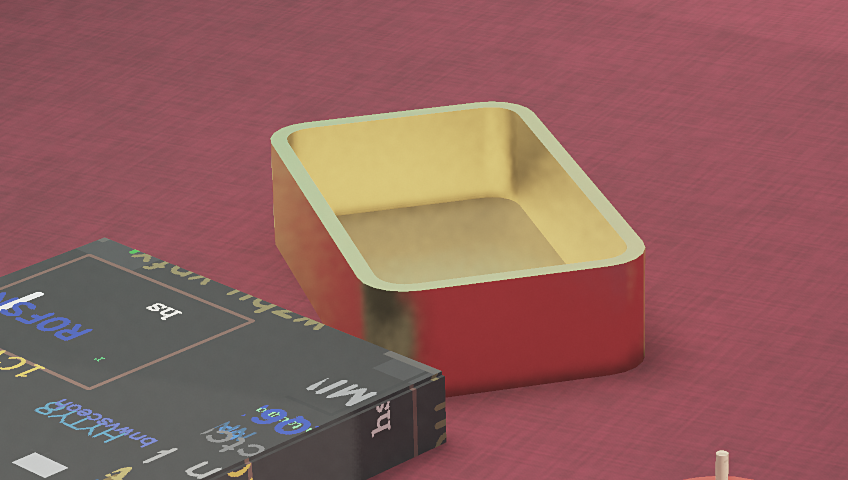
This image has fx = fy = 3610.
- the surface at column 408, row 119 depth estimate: 1.007 meters.
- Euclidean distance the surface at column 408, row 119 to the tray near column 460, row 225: 0.033 meters.
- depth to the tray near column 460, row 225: 1.004 meters.
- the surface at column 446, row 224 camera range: 1.004 meters.
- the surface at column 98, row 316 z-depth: 0.912 meters.
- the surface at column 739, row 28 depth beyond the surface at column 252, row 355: 0.269 meters.
